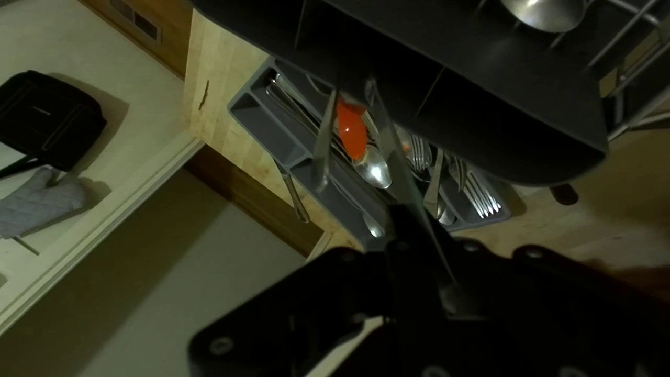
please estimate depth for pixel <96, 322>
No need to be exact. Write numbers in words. Seven feet
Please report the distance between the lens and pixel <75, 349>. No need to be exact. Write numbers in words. Seven feet
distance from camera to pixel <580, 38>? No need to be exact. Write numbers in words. One foot
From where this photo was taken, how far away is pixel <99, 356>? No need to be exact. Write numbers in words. Seven feet
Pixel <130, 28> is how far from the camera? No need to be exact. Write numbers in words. Seven feet
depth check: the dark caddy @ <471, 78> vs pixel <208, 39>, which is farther Pixel <208, 39>
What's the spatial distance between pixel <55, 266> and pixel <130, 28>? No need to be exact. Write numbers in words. Four feet
